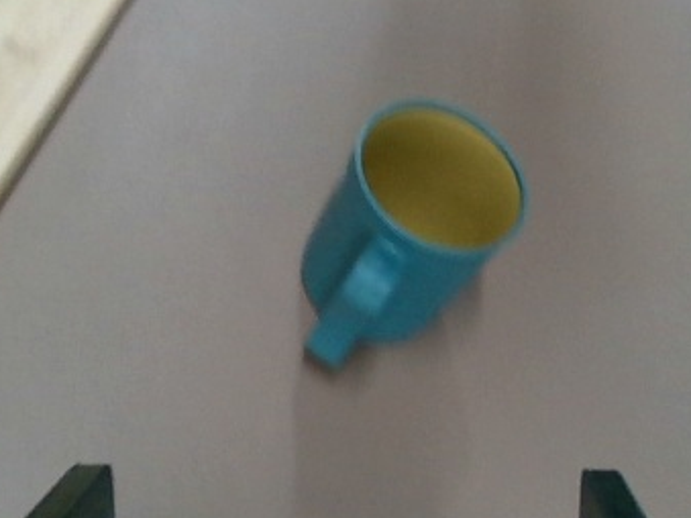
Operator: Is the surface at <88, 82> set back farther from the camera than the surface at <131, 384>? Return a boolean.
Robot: True
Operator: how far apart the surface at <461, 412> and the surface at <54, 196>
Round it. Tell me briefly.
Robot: Estimated: 22 centimetres.
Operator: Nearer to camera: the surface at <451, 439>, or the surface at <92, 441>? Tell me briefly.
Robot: The surface at <92, 441>, it seems.
